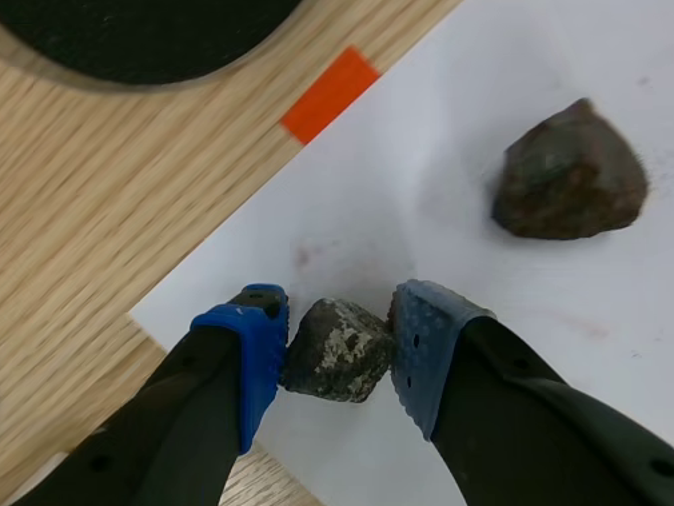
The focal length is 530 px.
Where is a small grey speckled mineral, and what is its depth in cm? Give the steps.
Position in the image: (341, 349)
Opposite edges: (294, 340), (390, 364)
Apparent span = √((390 − 294)² + (364 − 340)²) = 99 px
Physical span ≈ 2.3 cm
Depth = focal length × physical span ÷ apparent span = 530 × 2.3 ÷ 99 = 12.3 cm
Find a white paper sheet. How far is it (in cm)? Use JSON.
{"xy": [379, 204], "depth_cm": 11.1}
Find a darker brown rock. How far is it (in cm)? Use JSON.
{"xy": [575, 182], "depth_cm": 8.6}
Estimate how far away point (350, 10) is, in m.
0.10
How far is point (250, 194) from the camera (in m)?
0.11
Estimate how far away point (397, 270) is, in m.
0.12
